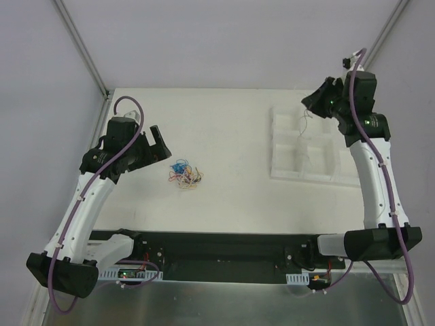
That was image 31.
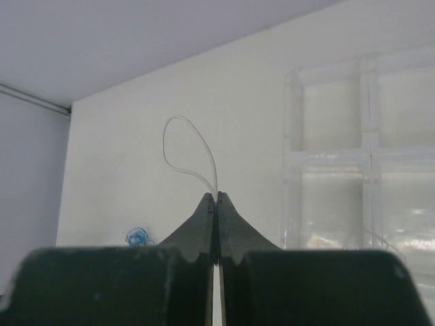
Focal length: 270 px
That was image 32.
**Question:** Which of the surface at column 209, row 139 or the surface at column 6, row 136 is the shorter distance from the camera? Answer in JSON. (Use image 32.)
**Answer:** {"value": "surface at column 209, row 139"}

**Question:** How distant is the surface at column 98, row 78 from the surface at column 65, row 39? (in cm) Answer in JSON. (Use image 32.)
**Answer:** {"value_cm": 16.7}

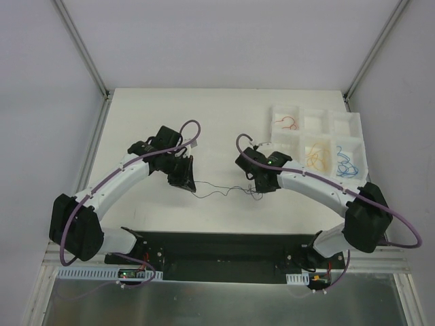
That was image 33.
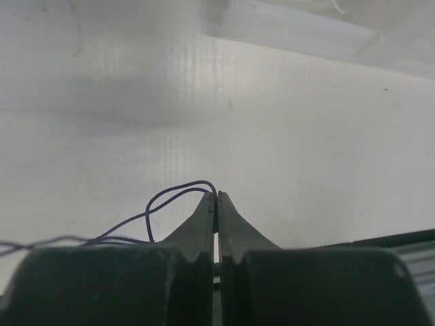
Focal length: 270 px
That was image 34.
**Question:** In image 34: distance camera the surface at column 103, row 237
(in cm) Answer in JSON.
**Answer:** {"value_cm": 23.7}

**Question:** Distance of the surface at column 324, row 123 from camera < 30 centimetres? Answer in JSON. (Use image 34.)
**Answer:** {"value": true}

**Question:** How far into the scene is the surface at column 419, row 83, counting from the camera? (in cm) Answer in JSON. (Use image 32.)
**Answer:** {"value_cm": 41.4}

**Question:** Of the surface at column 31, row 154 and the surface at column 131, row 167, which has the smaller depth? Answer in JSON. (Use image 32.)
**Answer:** {"value": "surface at column 131, row 167"}

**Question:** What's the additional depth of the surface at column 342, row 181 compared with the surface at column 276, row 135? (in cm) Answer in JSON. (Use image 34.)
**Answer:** {"value_cm": 4.0}

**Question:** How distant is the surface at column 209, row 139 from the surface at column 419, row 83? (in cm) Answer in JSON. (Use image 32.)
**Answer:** {"value_cm": 38.7}

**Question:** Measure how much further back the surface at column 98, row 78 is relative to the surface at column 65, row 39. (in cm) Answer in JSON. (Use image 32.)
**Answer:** {"value_cm": 16.3}

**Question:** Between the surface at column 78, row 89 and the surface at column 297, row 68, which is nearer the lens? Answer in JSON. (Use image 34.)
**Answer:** {"value": "surface at column 78, row 89"}

